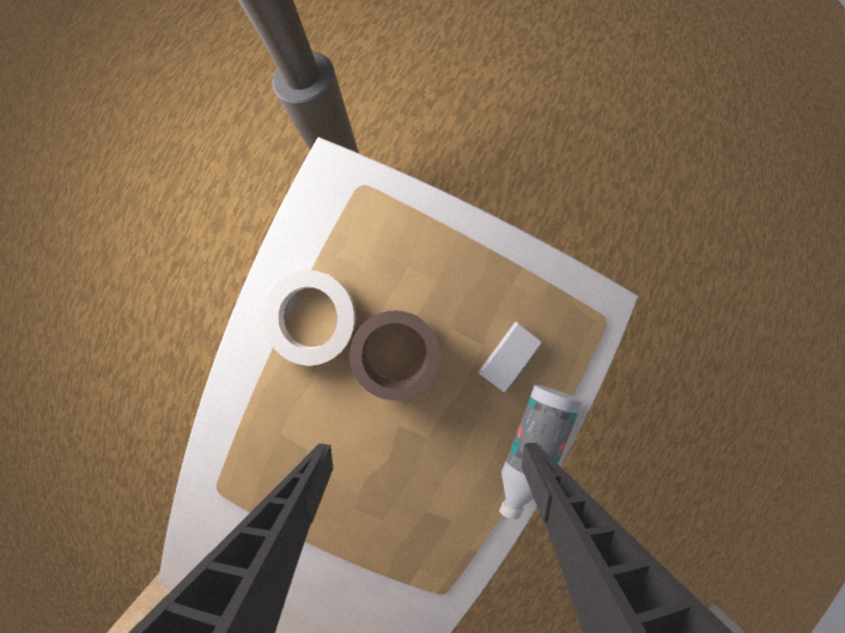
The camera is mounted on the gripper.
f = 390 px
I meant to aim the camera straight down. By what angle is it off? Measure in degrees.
3°
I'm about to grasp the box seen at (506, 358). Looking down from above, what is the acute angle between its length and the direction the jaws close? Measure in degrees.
53°
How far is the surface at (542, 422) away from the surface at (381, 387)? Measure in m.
0.196 m
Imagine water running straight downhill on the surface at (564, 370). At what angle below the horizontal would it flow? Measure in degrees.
0°
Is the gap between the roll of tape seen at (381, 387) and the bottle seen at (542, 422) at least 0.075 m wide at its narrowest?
yes
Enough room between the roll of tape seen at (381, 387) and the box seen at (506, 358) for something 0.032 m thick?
yes
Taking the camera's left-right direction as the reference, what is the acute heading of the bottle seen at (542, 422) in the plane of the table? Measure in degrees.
71°
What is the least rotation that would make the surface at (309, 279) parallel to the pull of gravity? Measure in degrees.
90°
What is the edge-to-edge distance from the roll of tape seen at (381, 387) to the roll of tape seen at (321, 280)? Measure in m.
0.006 m
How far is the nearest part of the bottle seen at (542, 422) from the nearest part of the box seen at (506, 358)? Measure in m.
0.025 m
